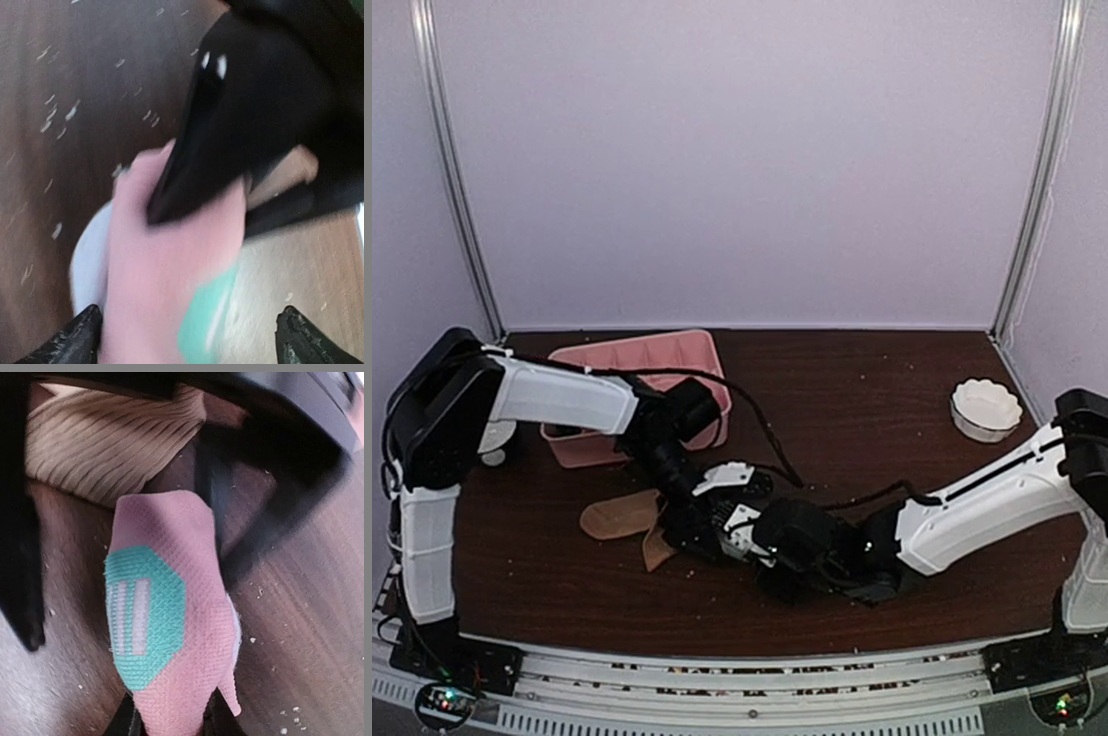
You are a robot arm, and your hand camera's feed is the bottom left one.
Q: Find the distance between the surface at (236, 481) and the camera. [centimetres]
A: 15.7 cm
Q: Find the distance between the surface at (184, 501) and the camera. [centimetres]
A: 8.1 cm
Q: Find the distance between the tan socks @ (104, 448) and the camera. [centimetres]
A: 12.2 cm
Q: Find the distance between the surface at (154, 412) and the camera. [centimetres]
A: 13.3 cm
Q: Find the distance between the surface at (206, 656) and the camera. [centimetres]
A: 6.8 cm
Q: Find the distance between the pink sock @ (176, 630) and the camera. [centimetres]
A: 6.9 cm
